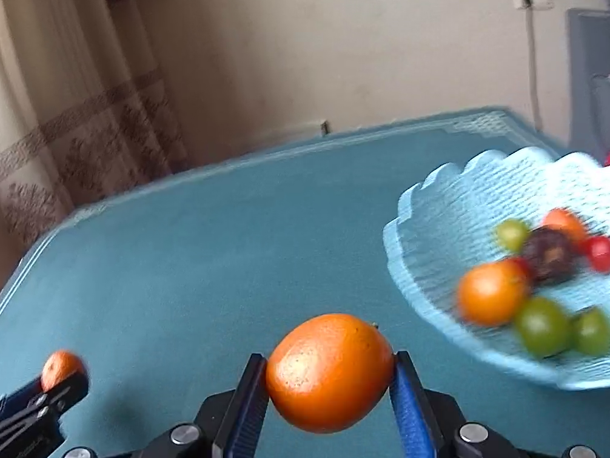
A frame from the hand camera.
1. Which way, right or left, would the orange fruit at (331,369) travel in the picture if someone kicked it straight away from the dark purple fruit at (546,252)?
left
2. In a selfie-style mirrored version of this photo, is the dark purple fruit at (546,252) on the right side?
no
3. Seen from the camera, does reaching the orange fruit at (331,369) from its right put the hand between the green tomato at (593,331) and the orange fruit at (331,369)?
yes
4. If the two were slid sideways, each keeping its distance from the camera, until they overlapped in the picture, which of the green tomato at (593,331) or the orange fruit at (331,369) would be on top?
the orange fruit
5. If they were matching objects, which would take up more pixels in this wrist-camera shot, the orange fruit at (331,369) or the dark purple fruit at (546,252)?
the orange fruit
